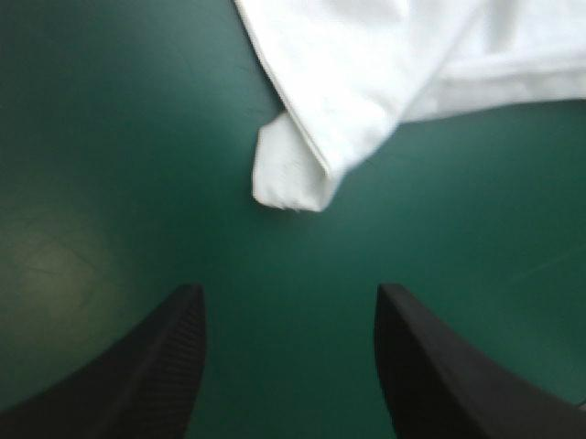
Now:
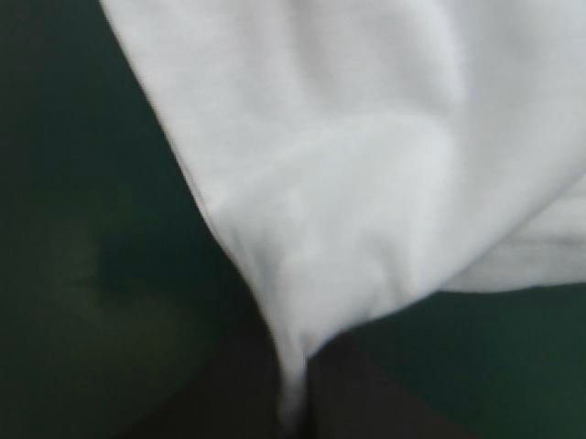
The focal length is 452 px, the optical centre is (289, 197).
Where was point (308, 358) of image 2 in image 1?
on the gripper
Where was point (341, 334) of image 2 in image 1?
on the gripper
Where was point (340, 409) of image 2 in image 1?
on the gripper
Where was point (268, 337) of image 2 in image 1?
on the gripper
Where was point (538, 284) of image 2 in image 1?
[423, 126]
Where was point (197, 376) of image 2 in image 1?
on the gripper
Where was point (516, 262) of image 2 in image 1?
[412, 115]
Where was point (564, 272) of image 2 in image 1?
[435, 119]
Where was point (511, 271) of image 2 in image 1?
[410, 119]
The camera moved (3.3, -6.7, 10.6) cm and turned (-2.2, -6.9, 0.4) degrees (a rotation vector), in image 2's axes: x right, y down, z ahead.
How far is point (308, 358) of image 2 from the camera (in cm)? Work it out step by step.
In image 1: it moves with the camera, so can't triangulate
Depth ≈ 8.3 cm
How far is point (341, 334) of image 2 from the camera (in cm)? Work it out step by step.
In image 1: it moves with the camera, so can't triangulate
Depth ≈ 9.0 cm
